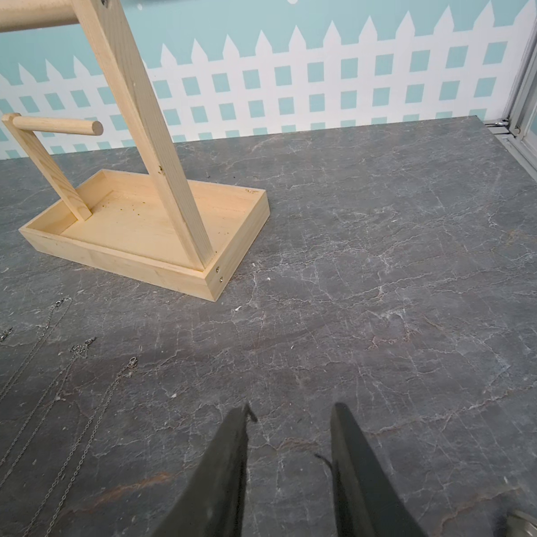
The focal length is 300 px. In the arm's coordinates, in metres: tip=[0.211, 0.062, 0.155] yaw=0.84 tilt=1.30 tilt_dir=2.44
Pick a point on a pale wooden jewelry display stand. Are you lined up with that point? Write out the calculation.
Pale wooden jewelry display stand: pixel (159, 228)
Where the gripper would land if lowered vertically: (318, 525)
Offset right in the image ≈ -0.207 m
Offset up in the image ≈ 0.311 m
Image right, in the arm's axes = (cos(yaw), sin(yaw)) = (cos(0.84), sin(0.84)) = (0.667, 0.745)
Image up, in the arm's axes = (-sin(yaw), cos(yaw)) = (-0.745, 0.667)
Move = offset right × image right + offset up × image up = -0.207 × (0.667, 0.745) + 0.311 × (-0.745, 0.667) = (-0.370, 0.053) m
New position = tip + move = (0.211, 0.062) + (-0.370, 0.053) = (-0.159, 0.115) m
Length of the move = √((-0.370)² + 0.053²) = 0.374 m
Lined up (within 0.02 m)? 0.374 ≥ 0.02, so no
